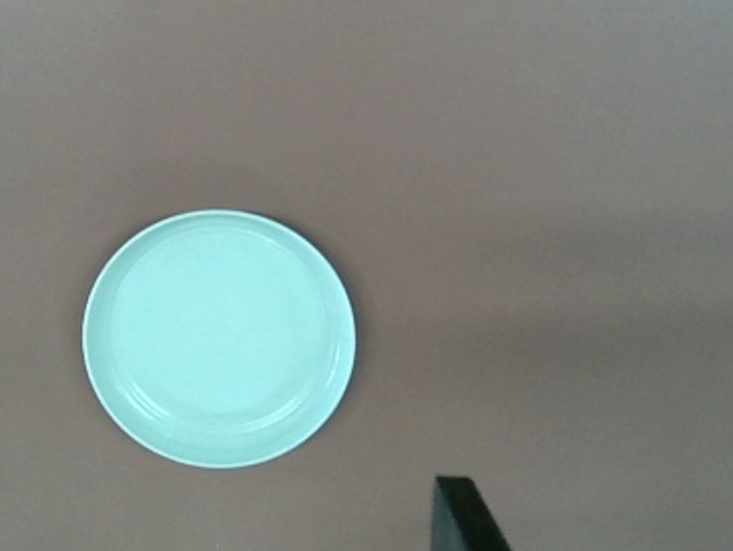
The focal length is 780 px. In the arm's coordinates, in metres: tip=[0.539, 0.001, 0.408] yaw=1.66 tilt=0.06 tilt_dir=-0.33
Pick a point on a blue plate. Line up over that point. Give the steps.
Blue plate: pixel (219, 326)
Going straight down, the gripper lands at: (254, 197)
Gap right in the image ≈ -0.027 m
Gap up in the image ≈ -0.097 m
Image right, in the arm's axes = (cos(yaw), sin(yaw)) = (cos(1.66), sin(1.66)) = (-0.089, 0.996)
Image up, in the arm's axes = (-sin(yaw), cos(yaw)) = (-0.996, -0.089)
Move = gap right × image right + gap up × image up = -0.027 × (-0.089, 0.996) + (-0.097) × (-0.996, -0.089) = (0.099, -0.018) m
Target = tip + move = (0.539, 0.001) + (0.099, -0.018) = (0.638, -0.017) m
Length of the move = √(0.099² + (-0.018)²) = 0.101 m
Lined up before moving (within 0.02 m)? 0.101 ≥ 0.02, so no
